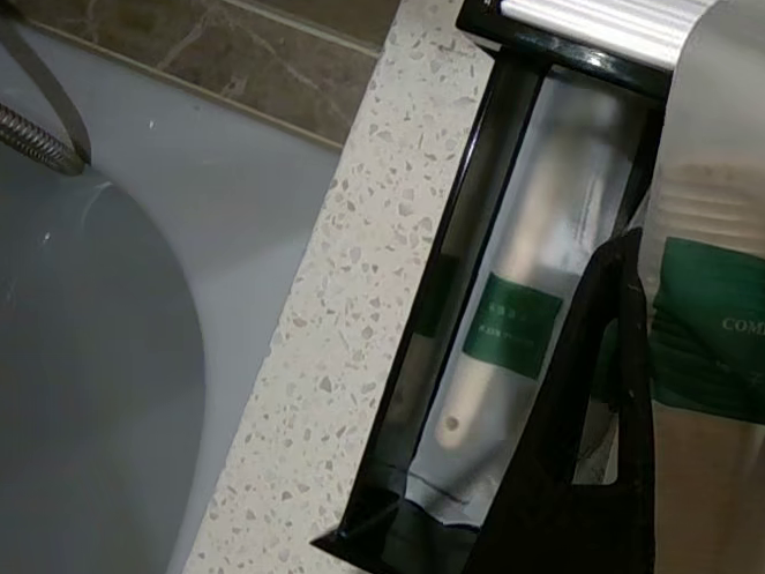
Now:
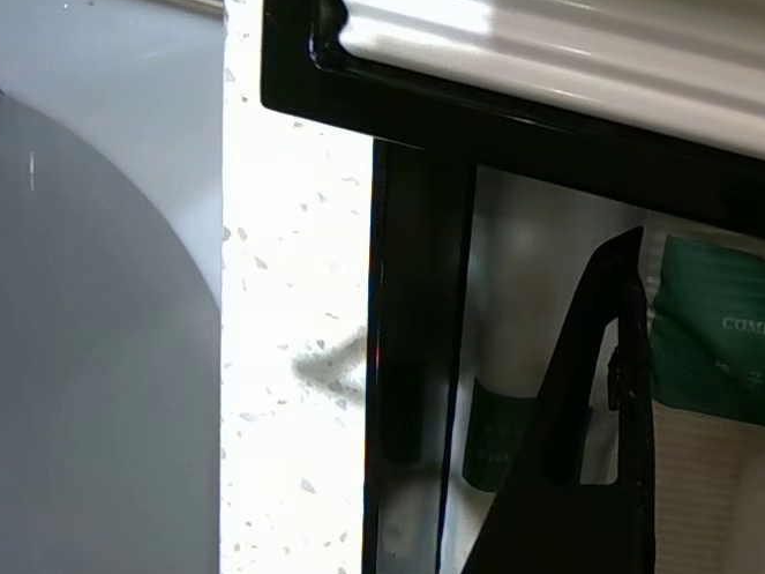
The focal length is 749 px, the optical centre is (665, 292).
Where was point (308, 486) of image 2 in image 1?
[327, 385]
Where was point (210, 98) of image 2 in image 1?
[272, 191]
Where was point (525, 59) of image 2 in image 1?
[582, 21]
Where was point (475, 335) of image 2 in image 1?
[496, 243]
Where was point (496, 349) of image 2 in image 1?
[509, 251]
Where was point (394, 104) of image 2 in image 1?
[514, 32]
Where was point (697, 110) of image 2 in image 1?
[660, 51]
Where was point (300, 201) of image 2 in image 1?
[391, 166]
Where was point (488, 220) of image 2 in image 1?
[523, 165]
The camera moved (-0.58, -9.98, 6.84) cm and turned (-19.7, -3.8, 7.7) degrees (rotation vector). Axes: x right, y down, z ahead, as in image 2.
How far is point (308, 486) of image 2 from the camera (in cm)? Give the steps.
Same point in image 1: (327, 385)
Lens distortion: small
With the camera's turn undone = (327, 385) rotated by (19.7, 3.8, -7.7) degrees = (381, 167)
Shift in y = 167 − 486 = -319 px
Pixels from centre = 167 − 292 = -125 px
Depth = (focal length × move down − pixels from centre × move ahead) / shift = (749 × (-9.98) − (-125) × 6.84) / (-319) = (-7475.02 − (-855)) / (-319) = -6620.02 / (-319) = 20.8 cm
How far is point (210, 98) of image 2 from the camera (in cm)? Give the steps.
Same point in image 1: (272, 191)
Lens distortion: small
With the camera's turn undone = (272, 191) rotated by (19.7, 3.8, -7.7) degrees = (270, -29)
Shift in y = -29 − 98 = -127 px
Pixels from centre = -29 − 292 = -321 px
Depth = (focal length × move down − pixels from centre × move ahead) / shift = (749 × (-9.98) − (-321) × 6.84) / (-127) = (-7475.02 − (-2195.64)) / (-127) = -5279.38 / (-127) = 41.6 cm
